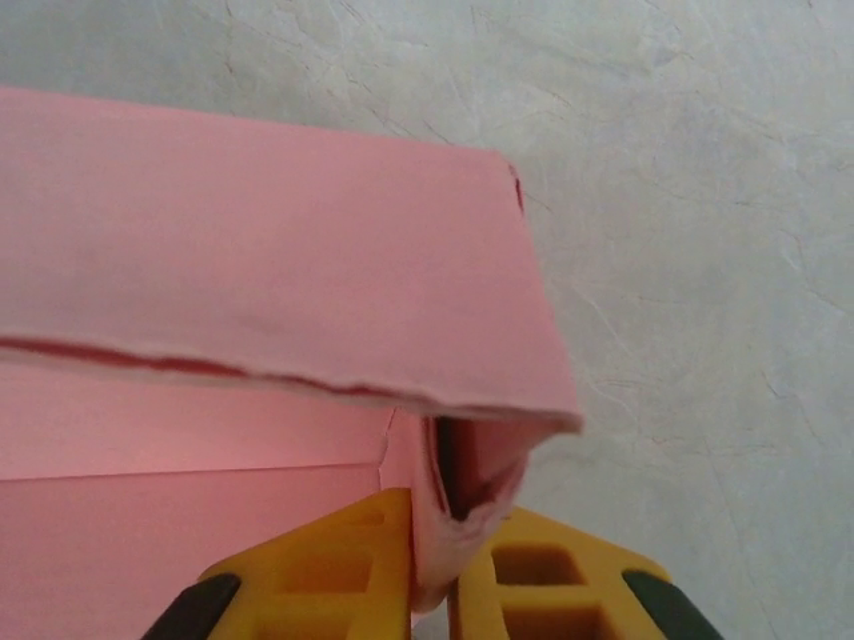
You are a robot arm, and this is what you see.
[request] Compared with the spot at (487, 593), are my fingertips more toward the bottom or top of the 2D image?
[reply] top
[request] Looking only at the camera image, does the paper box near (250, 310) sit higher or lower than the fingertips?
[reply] higher
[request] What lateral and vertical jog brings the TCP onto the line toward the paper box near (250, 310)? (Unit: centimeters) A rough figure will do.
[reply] left 2 / up 5
